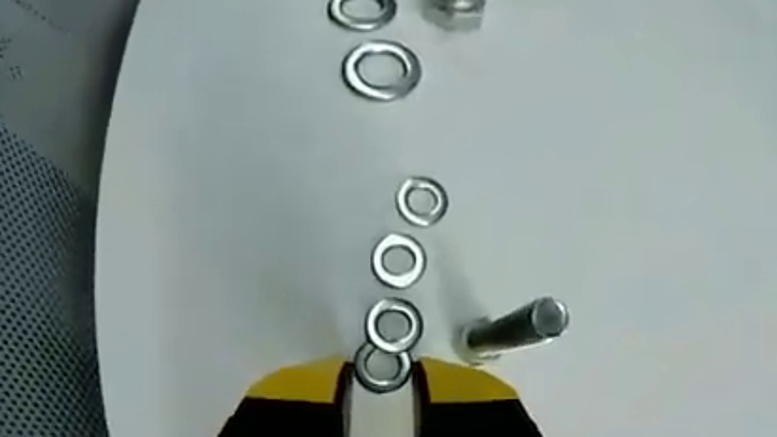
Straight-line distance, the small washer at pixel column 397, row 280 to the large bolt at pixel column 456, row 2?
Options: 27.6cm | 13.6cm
13.6cm
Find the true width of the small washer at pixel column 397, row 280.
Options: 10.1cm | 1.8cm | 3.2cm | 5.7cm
1.8cm
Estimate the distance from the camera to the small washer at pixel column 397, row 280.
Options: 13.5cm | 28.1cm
13.5cm
